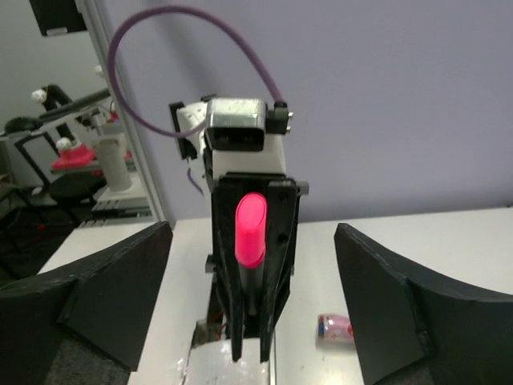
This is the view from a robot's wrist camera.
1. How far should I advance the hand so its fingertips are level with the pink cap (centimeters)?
About 2.5 centimeters along the axis.
